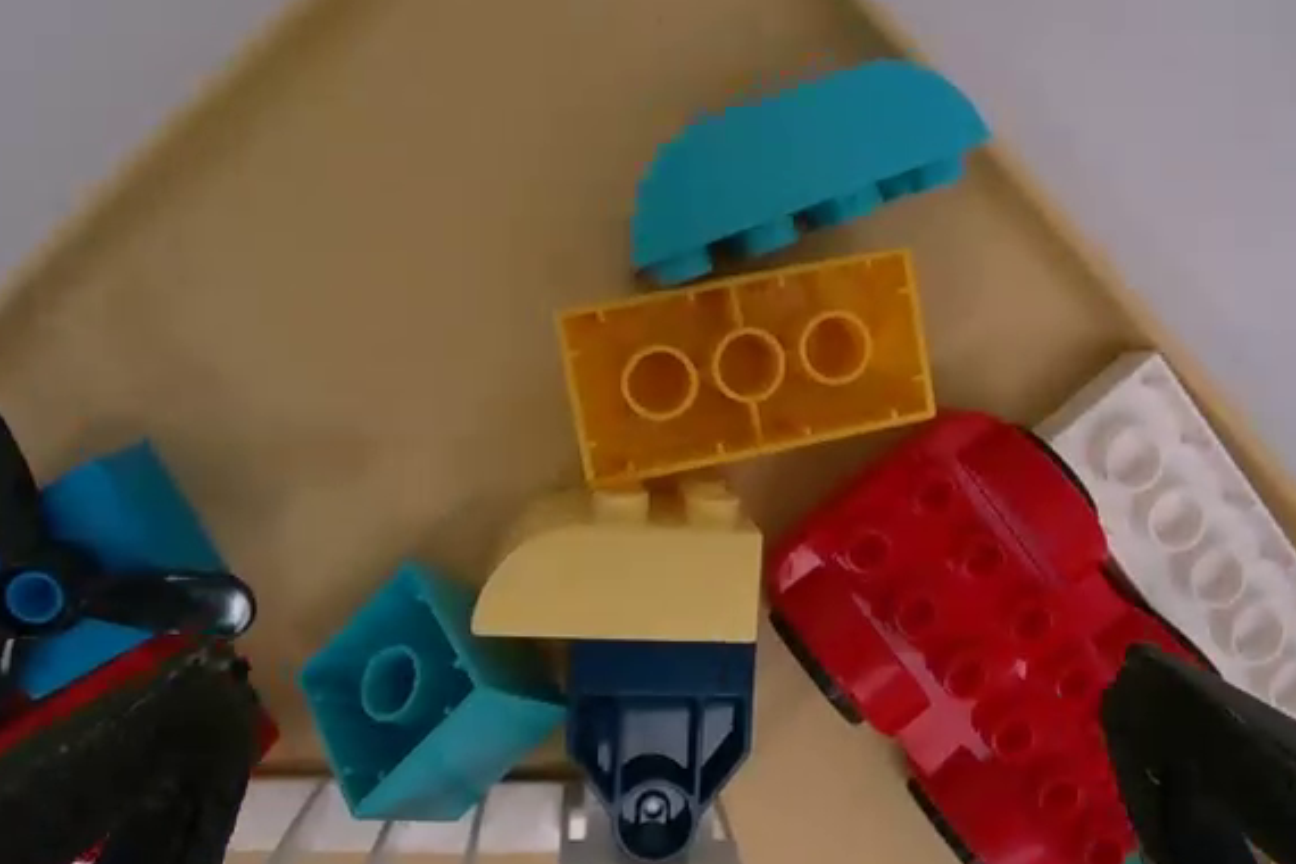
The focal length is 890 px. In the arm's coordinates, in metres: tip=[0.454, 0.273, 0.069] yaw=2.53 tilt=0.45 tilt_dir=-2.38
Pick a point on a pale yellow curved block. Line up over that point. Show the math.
Pale yellow curved block: pixel (619, 580)
Going straight down, the gripper lands at: (644, 563)
Error right in the image ≈ -0.004 m
Error up in the image ≈ -0.003 m
Image right, in the arm's axes = (cos(yaw), sin(yaw)) = (cos(2.53), sin(2.53)) = (-0.819, 0.574)
Image up, in the arm's axes = (-sin(yaw), cos(yaw)) = (-0.574, -0.819)
Move = error right × image right + error up × image up = -0.004 × (-0.819, 0.574) + (-0.003) × (-0.574, -0.819) = (0.005, 0.000) m
Target = tip + move = (0.454, 0.273) + (0.005, 0.000) = (0.459, 0.273) m
Distance to move = √(0.005² + 0.000²) = 0.005 m
Already lined up (within 0.02 m)? 0.005 < 0.02, so yes
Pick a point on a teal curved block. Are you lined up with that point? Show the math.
Teal curved block: pixel (801, 164)
Going straight down, the gripper lands at: (644, 563)
Error right in the image ≈ 0.027 m
Error up in the image ≈ 0.068 m
Image right, in the arm's axes = (cos(yaw), sin(yaw)) = (cos(2.53), sin(2.53)) = (-0.819, 0.574)
Image up, in the arm's axes = (-sin(yaw), cos(yaw)) = (-0.574, -0.819)
Move = error right × image right + error up × image up = 0.027 × (-0.819, 0.574) + 0.068 × (-0.574, -0.819) = (-0.061, -0.040) m
Target = tip + move = (0.454, 0.273) + (-0.061, -0.040) = (0.393, 0.233) m
Distance to move = √((-0.061)² + (-0.040)²) = 0.073 m
Lined up (within 0.02 m)? 0.073 ≥ 0.02, so no
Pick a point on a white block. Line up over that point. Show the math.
White block: pixel (1208, 544)
Going straight down, the gripper lands at: (644, 563)
Error right in the image ≈ 0.117 m
Error up in the image ≈ -0.005 m, after correcting for the viewing angle (in raw pixels, the point is above the landing spot)
Image right, in the arm's axes = (cos(yaw), sin(yaw)) = (cos(2.53), sin(2.53)) = (-0.819, 0.574)
Image up, in the arm's axes = (-sin(yaw), cos(yaw)) = (-0.574, -0.819)
Move = error right × image right + error up × image up = 0.117 × (-0.819, 0.574) + (-0.005) × (-0.574, -0.819) = (-0.093, 0.071) m
Target = tip + move = (0.454, 0.273) + (-0.093, 0.071) = (0.361, 0.344) m
Distance to move = √((-0.093)² + 0.071²) = 0.117 m
Already lined up (within 0.02 m)? 0.117 ≥ 0.02, so no
